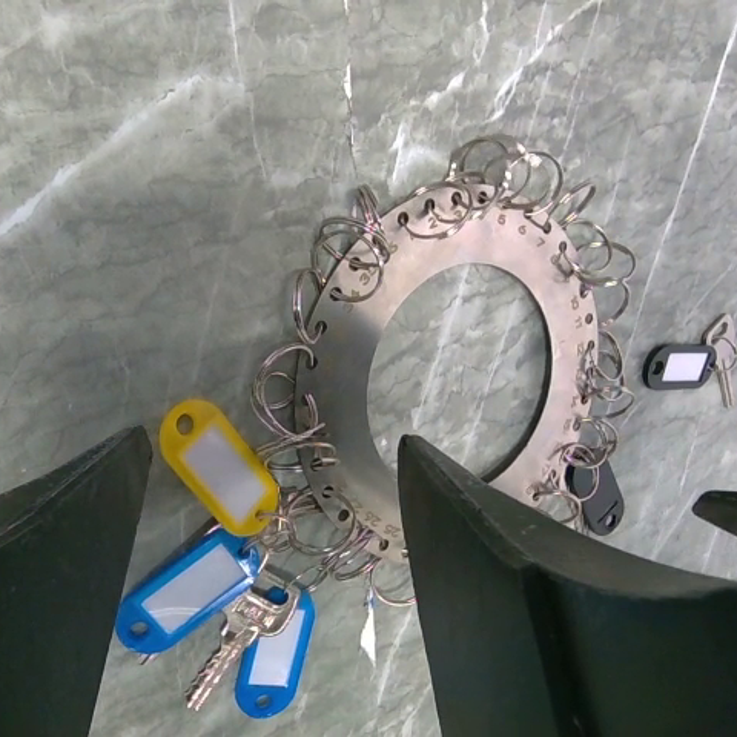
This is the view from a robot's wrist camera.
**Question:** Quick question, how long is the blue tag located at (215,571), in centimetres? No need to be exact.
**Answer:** 4 centimeters or so.

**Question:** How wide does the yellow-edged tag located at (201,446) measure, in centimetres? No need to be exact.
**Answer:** 2 centimeters wide.

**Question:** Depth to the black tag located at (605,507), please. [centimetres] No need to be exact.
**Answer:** 28 centimeters from the camera.

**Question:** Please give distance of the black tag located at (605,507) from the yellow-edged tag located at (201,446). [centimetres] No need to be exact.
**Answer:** roughly 20 centimeters

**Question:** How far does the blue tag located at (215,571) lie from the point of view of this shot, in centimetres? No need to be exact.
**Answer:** I'd estimate 19 centimeters.

